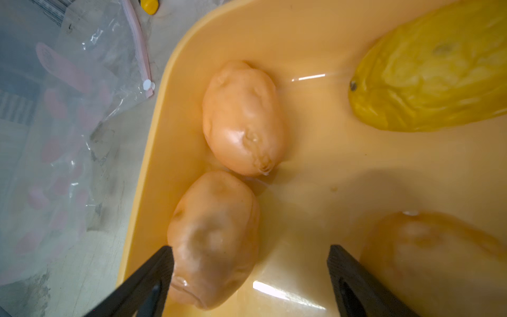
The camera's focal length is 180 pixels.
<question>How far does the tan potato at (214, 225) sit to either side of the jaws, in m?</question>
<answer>Left: 0.025 meters</answer>
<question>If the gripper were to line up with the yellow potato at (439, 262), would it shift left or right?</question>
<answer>Right</answer>
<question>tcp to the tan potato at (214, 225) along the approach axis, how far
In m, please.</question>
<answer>0.023 meters</answer>
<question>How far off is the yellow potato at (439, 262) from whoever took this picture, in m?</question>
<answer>0.069 meters</answer>
